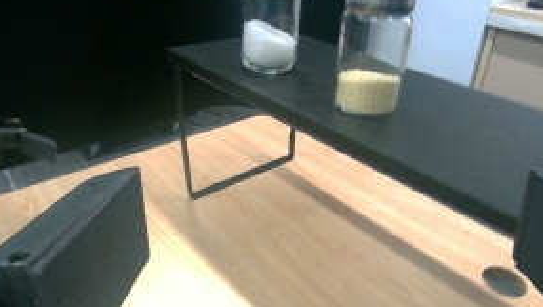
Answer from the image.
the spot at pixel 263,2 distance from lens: 41.5 cm.
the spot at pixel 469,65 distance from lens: 168.7 cm.
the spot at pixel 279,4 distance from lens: 41.6 cm.
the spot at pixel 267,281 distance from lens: 47.7 cm.
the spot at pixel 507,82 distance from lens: 159.9 cm.
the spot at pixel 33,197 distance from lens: 60.9 cm.
